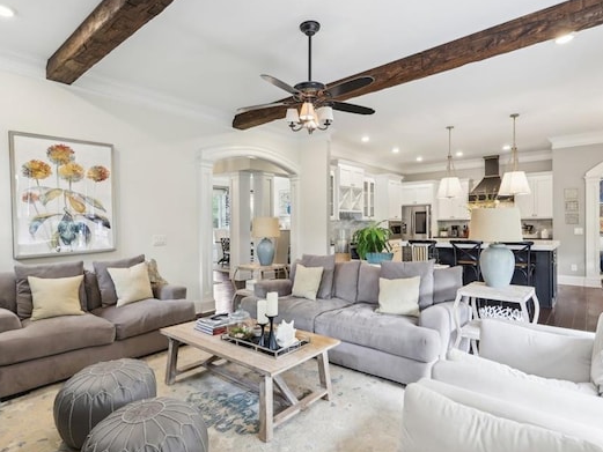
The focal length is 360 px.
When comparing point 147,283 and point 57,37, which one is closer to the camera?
point 57,37

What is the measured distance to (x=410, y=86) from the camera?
4.22m

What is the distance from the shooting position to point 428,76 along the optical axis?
3.74 meters

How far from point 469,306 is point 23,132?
4.66 meters

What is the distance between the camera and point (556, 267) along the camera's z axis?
20.8ft

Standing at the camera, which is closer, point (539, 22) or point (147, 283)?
point (539, 22)

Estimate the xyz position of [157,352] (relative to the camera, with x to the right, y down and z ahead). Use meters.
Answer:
(-1.46, 1.28, 3.61)

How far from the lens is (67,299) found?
10.6ft

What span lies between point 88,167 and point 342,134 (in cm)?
414

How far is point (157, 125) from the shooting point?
179 inches

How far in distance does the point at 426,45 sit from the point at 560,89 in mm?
2311

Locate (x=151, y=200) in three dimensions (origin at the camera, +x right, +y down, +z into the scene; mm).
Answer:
(-1910, -324, 4495)

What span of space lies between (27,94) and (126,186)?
1.29 meters

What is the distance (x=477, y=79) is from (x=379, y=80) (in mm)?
1227

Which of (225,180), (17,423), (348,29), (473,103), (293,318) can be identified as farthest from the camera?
(225,180)

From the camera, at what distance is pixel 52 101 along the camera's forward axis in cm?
366

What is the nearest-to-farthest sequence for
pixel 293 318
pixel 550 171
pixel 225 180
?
pixel 293 318, pixel 550 171, pixel 225 180

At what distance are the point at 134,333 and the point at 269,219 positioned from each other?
2825mm

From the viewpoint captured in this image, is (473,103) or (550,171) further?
(550,171)

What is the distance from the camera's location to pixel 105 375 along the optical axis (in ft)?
7.12

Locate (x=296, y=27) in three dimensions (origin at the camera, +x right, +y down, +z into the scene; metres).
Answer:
(-0.04, -1.61, 2.87)

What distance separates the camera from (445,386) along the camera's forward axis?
56.7 inches

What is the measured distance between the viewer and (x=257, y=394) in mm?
2725
